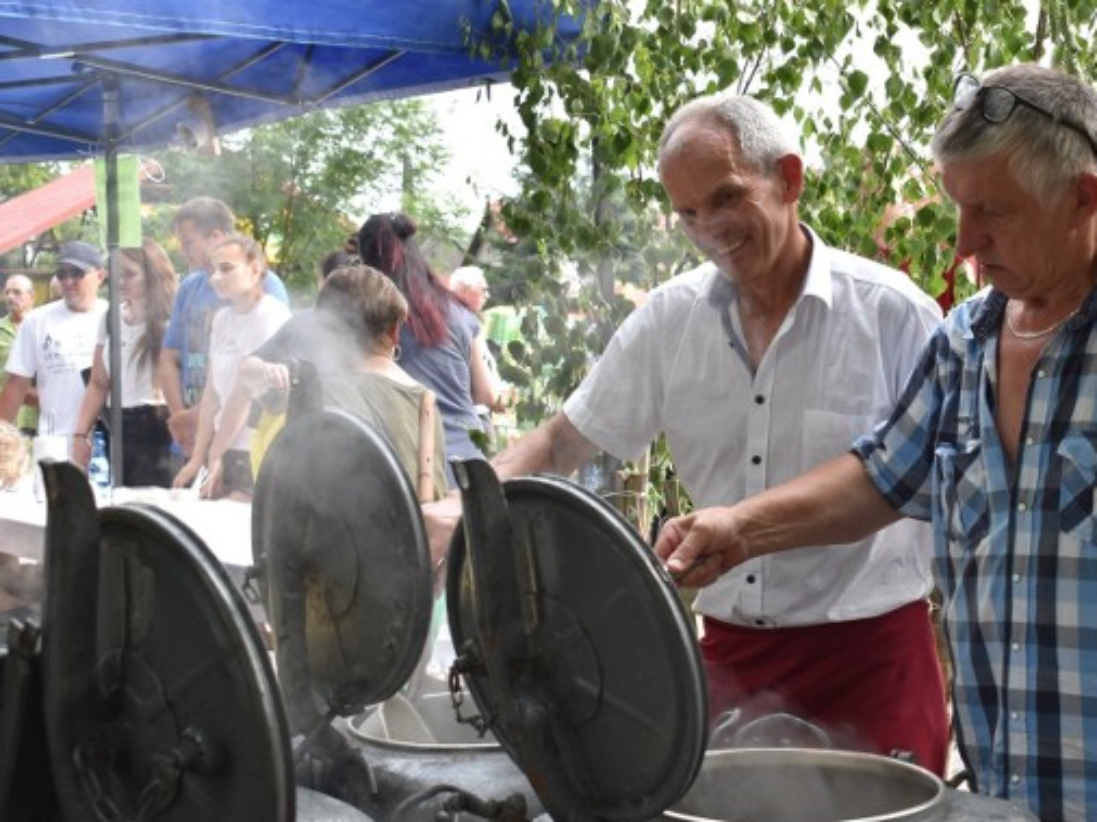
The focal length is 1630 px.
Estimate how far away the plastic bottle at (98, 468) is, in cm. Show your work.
Opposite edges: (95, 432), (103, 504)
Physical size: about 33.8 cm
Size in the image = sqrt((103 - 95)^2 + (504 - 432)^2) = 72 px
Depth = focal length * physical size / size in the image = 1630 * 33.8 / 72 = 765.2 cm
